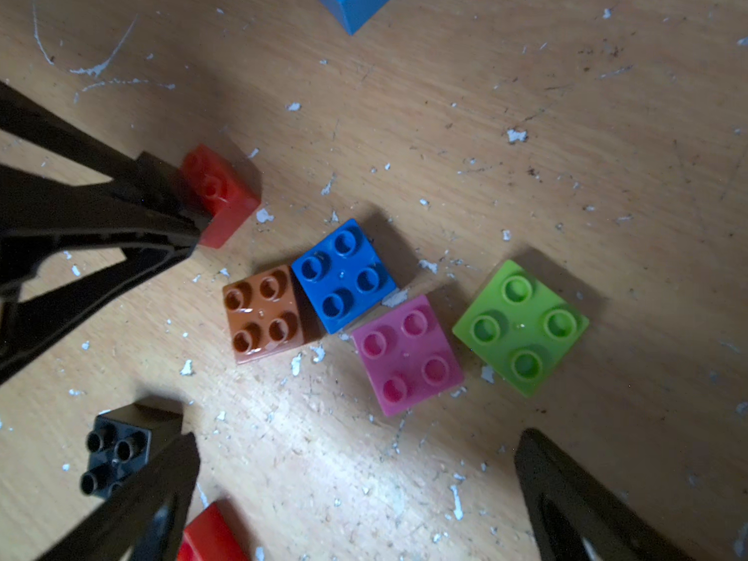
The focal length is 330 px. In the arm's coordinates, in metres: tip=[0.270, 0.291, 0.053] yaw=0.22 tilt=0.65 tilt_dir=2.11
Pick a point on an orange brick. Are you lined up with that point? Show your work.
Orange brick: pixel (262, 316)
Going straight down, the gripper lands at: (376, 407)
Gap right in the picture ≈ -0.043 m
Gap up in the picture ≈ 0.034 m
Picture right, in the arm's axes = (cos(yaw), sin(yaw)) = (cos(0.22), sin(0.22)) = (0.976, 0.218)
Picture up, in the arm's axes = (-sin(yaw), cos(yaw)) = (-0.218, 0.976)
Move = gap right × picture right + gap up × picture up = -0.043 × (0.976, 0.218) + 0.034 × (-0.218, 0.976) = (-0.049, 0.024) m
New position = tip + move = (0.270, 0.291) + (-0.049, 0.024) = (0.221, 0.315) m
Length of the move = √((-0.049)² + 0.024²) = 0.055 m
Lined up (within 0.02 m)? 0.055 ≥ 0.02, so no
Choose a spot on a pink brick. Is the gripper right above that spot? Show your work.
Pink brick: pixel (408, 353)
Going straight down, the gripper lands at: (376, 407)
Gap right in the picture ≈ 0.015 m
Gap up in the picture ≈ 0.022 m
Picture right, in the arm's axes = (cos(yaw), sin(yaw)) = (cos(0.22), sin(0.22)) = (0.976, 0.218)
Picture up, in the arm's axes = (-sin(yaw), cos(yaw)) = (-0.218, 0.976)
Move = gap right × picture right + gap up × picture up = 0.015 × (0.976, 0.218) + 0.022 × (-0.218, 0.976) = (0.010, 0.025) m
New position = tip + move = (0.270, 0.291) + (0.010, 0.025) = (0.280, 0.316) m
Length of the move = √(0.010² + 0.025²) = 0.027 m
Lined up (within 0.02 m)? 0.027 ≥ 0.02, so no
